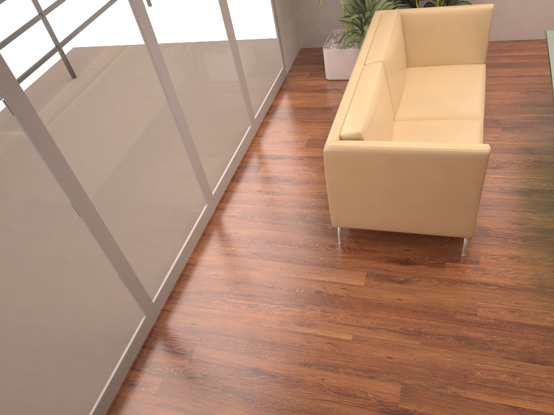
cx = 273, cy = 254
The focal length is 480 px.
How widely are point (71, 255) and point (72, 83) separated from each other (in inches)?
31.5

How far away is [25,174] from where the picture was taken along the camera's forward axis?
79.0 inches

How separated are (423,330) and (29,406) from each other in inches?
80.0

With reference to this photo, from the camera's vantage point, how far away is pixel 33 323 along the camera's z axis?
6.98ft

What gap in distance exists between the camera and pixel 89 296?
246 centimetres

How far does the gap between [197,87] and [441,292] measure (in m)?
2.08

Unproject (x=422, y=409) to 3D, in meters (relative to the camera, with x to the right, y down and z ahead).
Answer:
(0.74, 0.78, 2.39)

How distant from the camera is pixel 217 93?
11.6 ft

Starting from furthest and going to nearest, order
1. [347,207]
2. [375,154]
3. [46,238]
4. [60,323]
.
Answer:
[347,207], [375,154], [60,323], [46,238]

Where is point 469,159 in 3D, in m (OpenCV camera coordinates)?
(1.01, -0.48, 2.45)

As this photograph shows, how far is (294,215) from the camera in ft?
11.5

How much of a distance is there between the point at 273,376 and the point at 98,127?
160 cm

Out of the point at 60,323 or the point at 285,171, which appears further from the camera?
the point at 285,171

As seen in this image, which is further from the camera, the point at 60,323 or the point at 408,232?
the point at 408,232

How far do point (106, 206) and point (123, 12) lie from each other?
3.30 feet

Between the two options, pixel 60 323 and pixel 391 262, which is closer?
pixel 60 323

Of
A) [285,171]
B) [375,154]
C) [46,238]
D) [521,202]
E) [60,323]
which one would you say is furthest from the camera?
[285,171]

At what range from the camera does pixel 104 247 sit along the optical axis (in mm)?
2512

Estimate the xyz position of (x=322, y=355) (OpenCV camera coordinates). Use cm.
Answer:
(27, 58, 269)

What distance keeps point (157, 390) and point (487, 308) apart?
6.35ft

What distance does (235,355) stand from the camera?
2.79m

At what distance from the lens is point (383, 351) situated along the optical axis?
2641 millimetres

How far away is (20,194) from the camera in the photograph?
1.99 m
